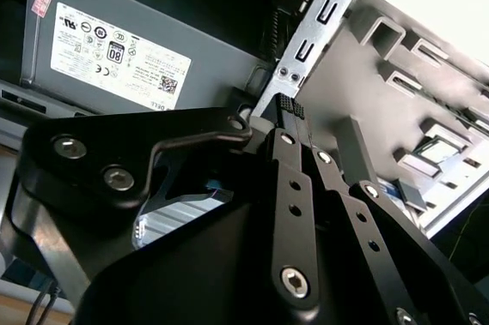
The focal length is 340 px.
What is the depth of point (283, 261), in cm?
6.8
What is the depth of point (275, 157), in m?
0.108
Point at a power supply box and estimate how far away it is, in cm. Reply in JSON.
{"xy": [131, 30], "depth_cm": 19.0}
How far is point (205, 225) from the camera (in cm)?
7.9
